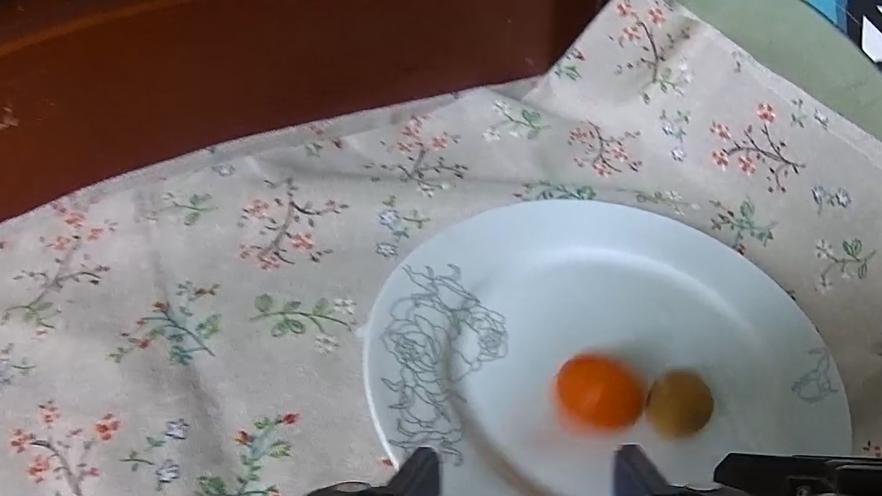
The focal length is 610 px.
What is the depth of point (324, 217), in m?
0.282
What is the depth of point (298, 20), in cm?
27.1
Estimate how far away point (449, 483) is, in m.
0.191
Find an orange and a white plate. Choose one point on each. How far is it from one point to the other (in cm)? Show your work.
Orange: at (599, 392), depth ≈ 21.9 cm
White plate: at (472, 327), depth ≈ 25.2 cm
Offset across the image ≈ 5.4 cm
Depth offset = 25.2 − 21.9 = 3.3 cm
Total distance = √(offset across the image² + depth offset²) = √(5.4² + 3.3²) = 6.3 cm
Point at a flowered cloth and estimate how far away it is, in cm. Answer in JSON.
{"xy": [146, 344], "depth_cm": 21.7}
